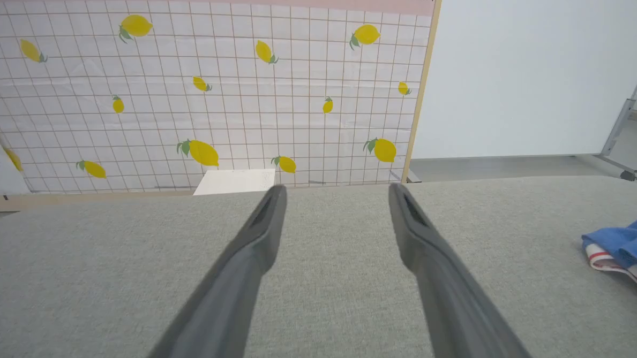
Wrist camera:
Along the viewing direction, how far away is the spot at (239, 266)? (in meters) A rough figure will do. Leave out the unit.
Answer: 0.07
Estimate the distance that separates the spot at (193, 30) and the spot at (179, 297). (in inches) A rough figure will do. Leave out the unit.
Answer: 27
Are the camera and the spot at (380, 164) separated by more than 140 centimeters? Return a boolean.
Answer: False
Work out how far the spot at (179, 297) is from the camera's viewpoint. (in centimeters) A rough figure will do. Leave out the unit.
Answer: 22
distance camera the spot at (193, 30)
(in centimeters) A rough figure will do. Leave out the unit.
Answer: 67
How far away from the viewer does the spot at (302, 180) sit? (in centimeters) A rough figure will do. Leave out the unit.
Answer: 93
